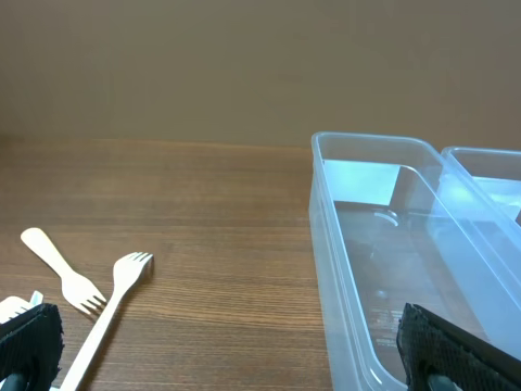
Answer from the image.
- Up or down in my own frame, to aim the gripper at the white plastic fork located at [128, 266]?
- Move the gripper down.
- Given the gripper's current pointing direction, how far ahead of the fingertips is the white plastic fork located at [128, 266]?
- Approximately 19.9 cm.
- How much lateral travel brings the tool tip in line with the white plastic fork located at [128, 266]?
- Best guess: 9.8 cm left.
